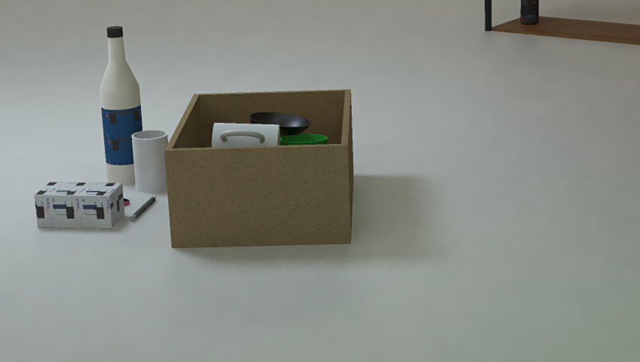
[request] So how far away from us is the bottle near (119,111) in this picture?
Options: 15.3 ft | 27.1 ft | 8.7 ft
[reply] 8.7 ft
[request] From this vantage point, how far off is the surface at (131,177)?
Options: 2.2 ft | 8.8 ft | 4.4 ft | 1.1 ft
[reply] 8.8 ft
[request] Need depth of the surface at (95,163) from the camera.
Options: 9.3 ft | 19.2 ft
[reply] 9.3 ft
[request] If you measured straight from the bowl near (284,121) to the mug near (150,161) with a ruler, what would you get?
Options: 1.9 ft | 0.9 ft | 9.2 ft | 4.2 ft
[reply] 0.9 ft
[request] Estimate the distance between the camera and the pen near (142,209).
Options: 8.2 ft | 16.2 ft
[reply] 8.2 ft
